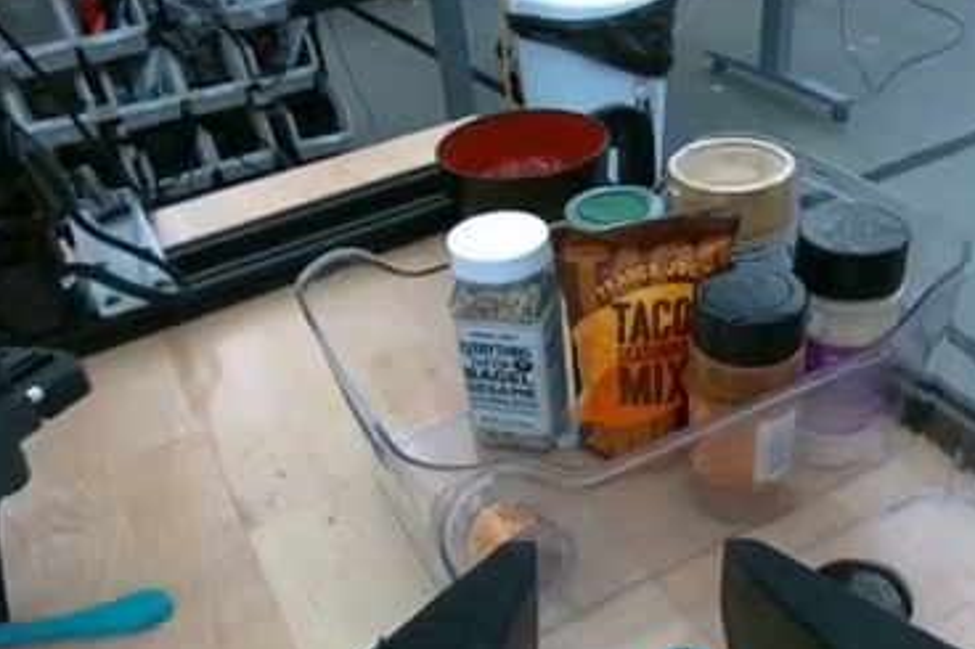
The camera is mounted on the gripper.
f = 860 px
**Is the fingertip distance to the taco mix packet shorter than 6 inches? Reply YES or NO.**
NO.

